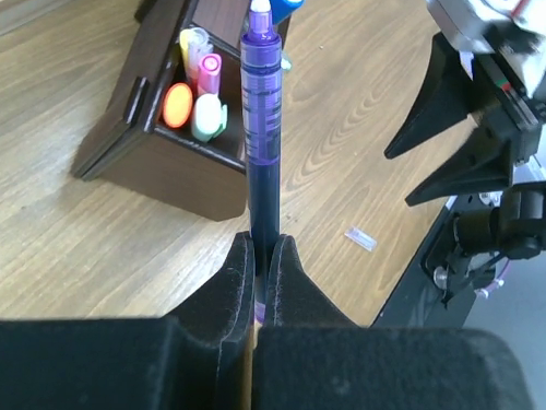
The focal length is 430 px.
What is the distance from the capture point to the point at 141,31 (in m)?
0.381

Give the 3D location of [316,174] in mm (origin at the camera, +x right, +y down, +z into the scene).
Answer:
(50, -35, 491)

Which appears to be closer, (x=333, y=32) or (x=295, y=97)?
(x=295, y=97)

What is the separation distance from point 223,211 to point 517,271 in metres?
0.554

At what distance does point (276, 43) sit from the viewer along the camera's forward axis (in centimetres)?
9.6

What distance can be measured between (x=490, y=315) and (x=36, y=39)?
66.1cm

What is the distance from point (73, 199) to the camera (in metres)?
0.349

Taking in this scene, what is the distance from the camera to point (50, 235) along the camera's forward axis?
0.336 m

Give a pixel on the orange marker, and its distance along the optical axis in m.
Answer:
[177,104], 0.251 m

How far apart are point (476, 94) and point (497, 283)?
1.447ft

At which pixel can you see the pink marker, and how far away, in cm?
(210, 70), 22.7 cm

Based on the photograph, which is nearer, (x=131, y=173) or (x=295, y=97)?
(x=131, y=173)

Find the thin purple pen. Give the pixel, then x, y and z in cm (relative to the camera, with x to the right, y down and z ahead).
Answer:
(260, 119), at (-0.3, -2.1, 10.6)

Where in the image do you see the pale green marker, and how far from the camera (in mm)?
[209,119], 244 mm

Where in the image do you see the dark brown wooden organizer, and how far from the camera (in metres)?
(165,168), 0.306 metres

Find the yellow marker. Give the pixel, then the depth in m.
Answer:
(187, 39), 0.237 m

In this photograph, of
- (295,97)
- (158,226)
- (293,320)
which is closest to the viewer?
(293,320)

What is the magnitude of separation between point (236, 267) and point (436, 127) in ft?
0.926

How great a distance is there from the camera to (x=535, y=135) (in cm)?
26.5

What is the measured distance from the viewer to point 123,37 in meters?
0.394

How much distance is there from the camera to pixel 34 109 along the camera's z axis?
0.343m

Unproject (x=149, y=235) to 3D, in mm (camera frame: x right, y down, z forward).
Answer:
(-108, 26, 377)

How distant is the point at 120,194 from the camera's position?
36.9 cm
